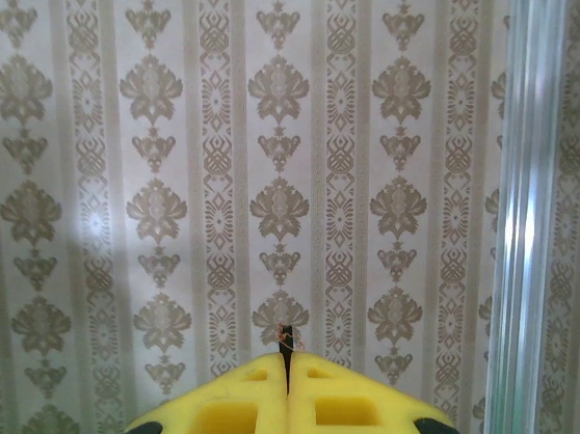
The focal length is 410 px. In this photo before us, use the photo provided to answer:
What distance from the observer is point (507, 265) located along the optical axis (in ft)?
1.594

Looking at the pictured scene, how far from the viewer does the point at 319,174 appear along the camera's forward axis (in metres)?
0.472

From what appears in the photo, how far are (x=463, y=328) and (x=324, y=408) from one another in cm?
49.8

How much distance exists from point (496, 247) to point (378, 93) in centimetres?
23.6

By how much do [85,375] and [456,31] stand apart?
592 mm

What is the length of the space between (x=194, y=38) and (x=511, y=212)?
41.2cm

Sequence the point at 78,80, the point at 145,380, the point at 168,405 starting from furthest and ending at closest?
the point at 145,380 → the point at 78,80 → the point at 168,405

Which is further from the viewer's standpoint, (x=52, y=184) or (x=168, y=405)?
(x=52, y=184)

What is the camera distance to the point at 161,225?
464 millimetres

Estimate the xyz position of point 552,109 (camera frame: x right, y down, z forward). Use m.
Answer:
(0.287, -0.118, 0.446)

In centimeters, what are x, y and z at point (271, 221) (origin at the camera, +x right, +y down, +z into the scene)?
(-2.1, 0.5, 47.4)

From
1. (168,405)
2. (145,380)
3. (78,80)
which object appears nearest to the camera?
(168,405)

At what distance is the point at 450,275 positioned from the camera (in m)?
0.499

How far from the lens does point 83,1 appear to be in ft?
1.399

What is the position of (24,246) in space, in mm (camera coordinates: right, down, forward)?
(-303, 34, 453)

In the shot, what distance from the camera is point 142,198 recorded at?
458 mm

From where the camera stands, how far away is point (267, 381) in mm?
77

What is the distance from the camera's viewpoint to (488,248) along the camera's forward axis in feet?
1.635

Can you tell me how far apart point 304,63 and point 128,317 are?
0.356m

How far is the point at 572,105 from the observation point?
422 millimetres

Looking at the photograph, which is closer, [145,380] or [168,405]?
[168,405]

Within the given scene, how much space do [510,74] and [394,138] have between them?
151mm

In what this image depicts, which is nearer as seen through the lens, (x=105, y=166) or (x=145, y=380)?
(x=105, y=166)
